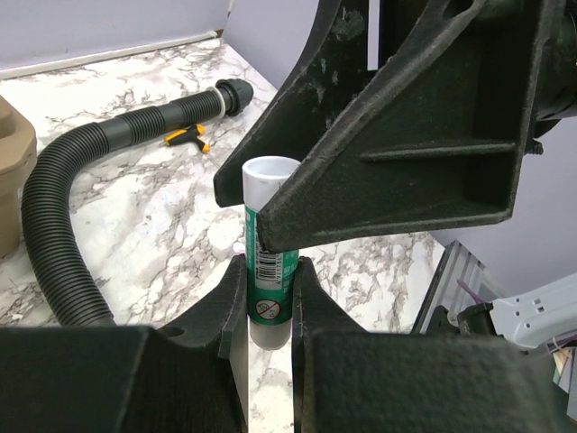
**Depth estimate for the surface at (138, 124), please. (Unit: inches) Format: JSON**
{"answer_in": 20.4}

**What's the z-distance of the surface at (283, 320) from the camera (inches)? Format: JSON**
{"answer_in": 5.2}

**Say whether the surface at (51, 57) sits closer to the lens than the surface at (154, 290) does. Format: JSON**
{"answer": false}

**Could you estimate how far the surface at (95, 92) is from the camera (inches)? Format: JSON**
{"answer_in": 22.2}

